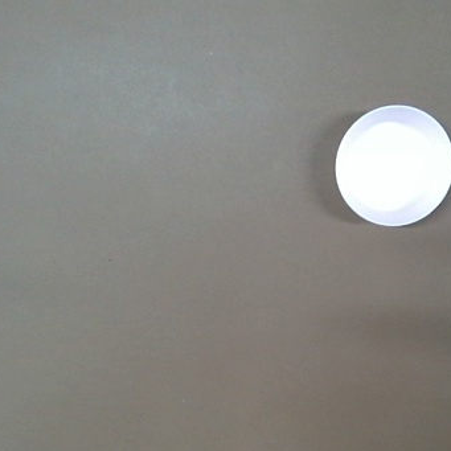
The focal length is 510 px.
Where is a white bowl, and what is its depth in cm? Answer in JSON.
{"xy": [394, 169], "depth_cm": 56.0}
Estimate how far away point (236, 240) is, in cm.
59.2
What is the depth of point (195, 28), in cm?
53.6
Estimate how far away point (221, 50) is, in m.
0.540
